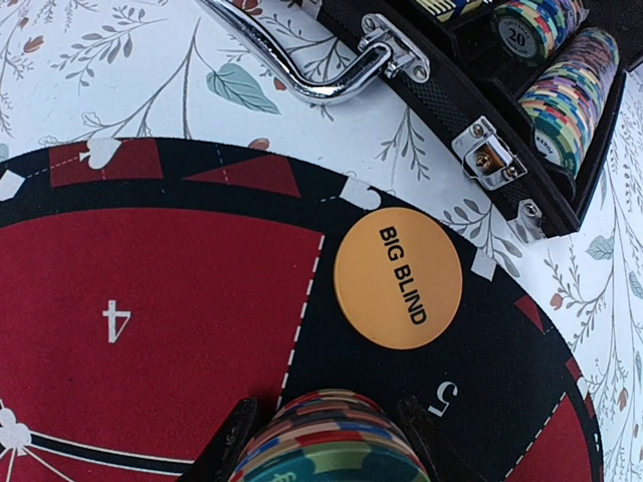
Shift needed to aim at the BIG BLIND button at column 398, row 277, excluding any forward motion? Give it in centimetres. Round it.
2 cm right, 3 cm up.
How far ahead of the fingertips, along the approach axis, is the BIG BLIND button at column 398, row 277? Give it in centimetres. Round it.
3 cm.
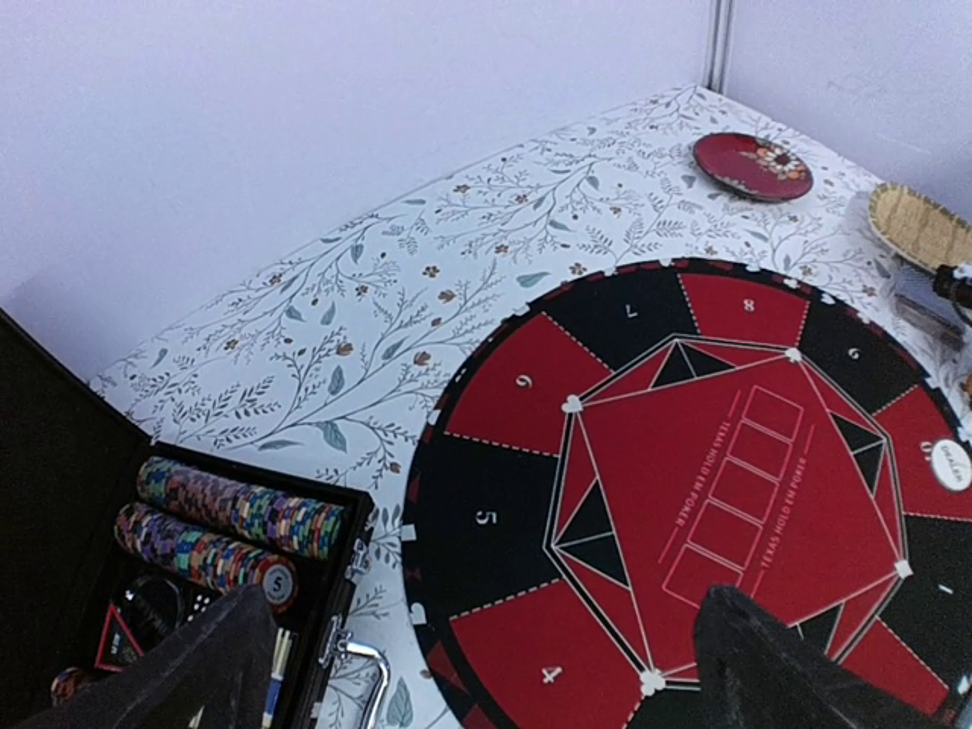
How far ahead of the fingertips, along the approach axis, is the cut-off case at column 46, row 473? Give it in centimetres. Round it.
16 cm.
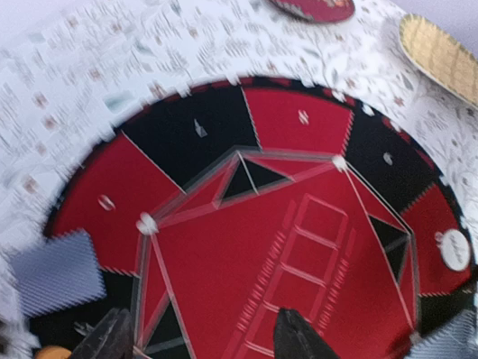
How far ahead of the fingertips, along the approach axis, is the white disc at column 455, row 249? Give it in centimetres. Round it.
13 cm.
